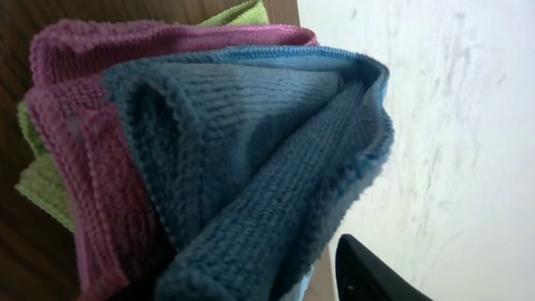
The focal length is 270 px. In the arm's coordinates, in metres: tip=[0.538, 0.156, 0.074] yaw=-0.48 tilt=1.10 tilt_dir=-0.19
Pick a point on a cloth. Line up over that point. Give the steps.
Cloth: at (45, 192)
Going straight down, the gripper lands at: (117, 201)
Error right in the picture ≈ -0.032 m
Error up in the picture ≈ 0.017 m
Picture right, in the arm's axes = (cos(yaw), sin(yaw)) = (cos(-0.48), sin(-0.48)) = (0.887, -0.462)
Picture up, in the arm's axes = (-sin(yaw), cos(yaw)) = (0.462, 0.887)
Move = error right · picture right + error up · picture up = -0.032 · (0.887, -0.462) + 0.017 · (0.462, 0.887) = (-0.021, 0.030) m
Target = tip + move = (0.538, 0.156) + (-0.021, 0.030) = (0.517, 0.186) m
Distance to move = √((-0.021)² + 0.030²) = 0.037 m
Lined up before moving (within 0.02 m)? 0.037 ≥ 0.02, so no
